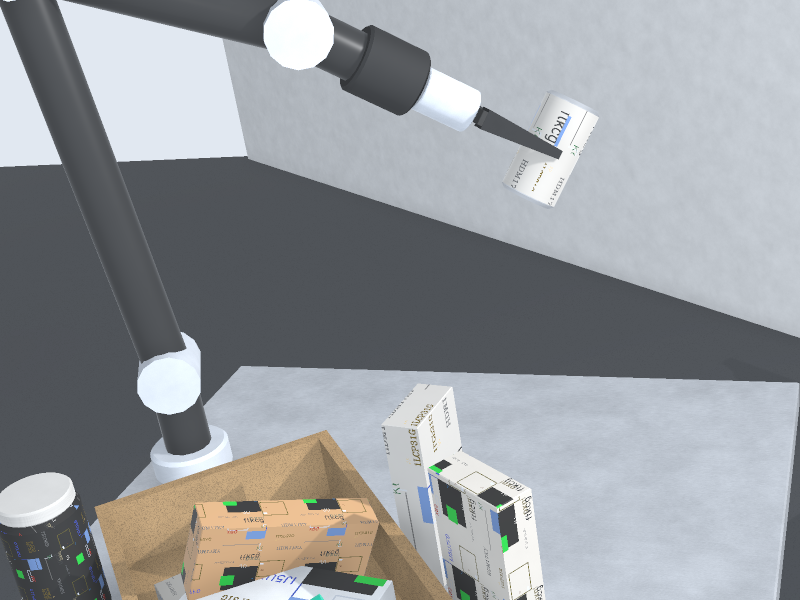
What distance is the can at pixel (560, 132) from the camera at?
Options: 0.93 m | 1.32 m | 0.66 m
Answer: 1.32 m
What distance is the box at pixel (274, 540) from the camera at?
Options: 0.67 m | 1.75 m | 0.41 m | 1.08 m
Answer: 1.08 m
What distance is the jar at pixel (50, 540) from the camera at?
Options: 1.12 m | 2.89 m | 0.70 m | 1.80 m
Answer: 1.12 m
What distance is the point at (776, 286) from the camera at?
Options: 3.44 m | 2.08 m
Answer: 3.44 m
What distance is the point at (670, 121) from the camera at?
Options: 2.43 m | 3.55 m | 1.66 m
Answer: 3.55 m
What distance is the point at (411, 54) from the camera at?
Options: 1.25 m | 4.89 m | 3.10 m | 1.97 m
Answer: 1.25 m
Is the separation between the point at (786, 297) and the camera under 2.7 m?
Options: Yes | No
Answer: No
